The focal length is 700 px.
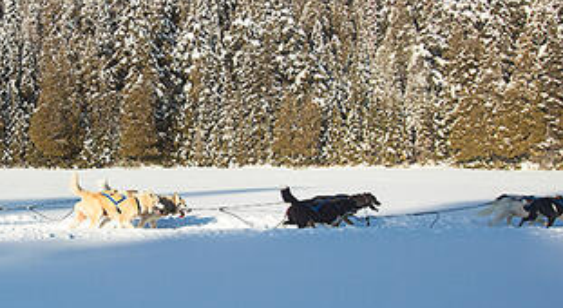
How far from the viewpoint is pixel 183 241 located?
8.61 meters

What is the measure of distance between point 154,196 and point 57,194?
7255 millimetres

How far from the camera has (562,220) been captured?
12.2 m

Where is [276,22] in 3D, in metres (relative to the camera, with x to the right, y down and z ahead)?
(-0.33, -7.84, 42.43)

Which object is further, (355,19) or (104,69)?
(355,19)

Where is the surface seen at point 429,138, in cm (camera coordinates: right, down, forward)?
(746, -90, 3904)

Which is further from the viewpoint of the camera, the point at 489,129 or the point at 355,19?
the point at 355,19

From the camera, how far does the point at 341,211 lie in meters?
11.2

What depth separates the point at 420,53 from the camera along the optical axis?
41800 mm

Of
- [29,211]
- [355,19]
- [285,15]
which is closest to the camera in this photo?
[29,211]

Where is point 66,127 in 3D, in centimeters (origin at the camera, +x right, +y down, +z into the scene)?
(-1194, -134, 3795)

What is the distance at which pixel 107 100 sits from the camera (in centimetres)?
3987

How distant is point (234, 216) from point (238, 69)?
2976 centimetres

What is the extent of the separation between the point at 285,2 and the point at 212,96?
890cm

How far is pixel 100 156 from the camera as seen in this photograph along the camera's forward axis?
3887 cm

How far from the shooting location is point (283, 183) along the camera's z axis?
2260cm

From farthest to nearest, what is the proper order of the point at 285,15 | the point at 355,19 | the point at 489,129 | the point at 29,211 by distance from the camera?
the point at 355,19 → the point at 285,15 → the point at 489,129 → the point at 29,211

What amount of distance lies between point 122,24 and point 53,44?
4480mm

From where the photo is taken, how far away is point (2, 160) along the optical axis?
37776 mm

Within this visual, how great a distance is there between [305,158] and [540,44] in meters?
12.1

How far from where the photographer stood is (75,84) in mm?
39482

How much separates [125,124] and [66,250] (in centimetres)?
3181

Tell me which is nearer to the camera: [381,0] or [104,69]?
[104,69]
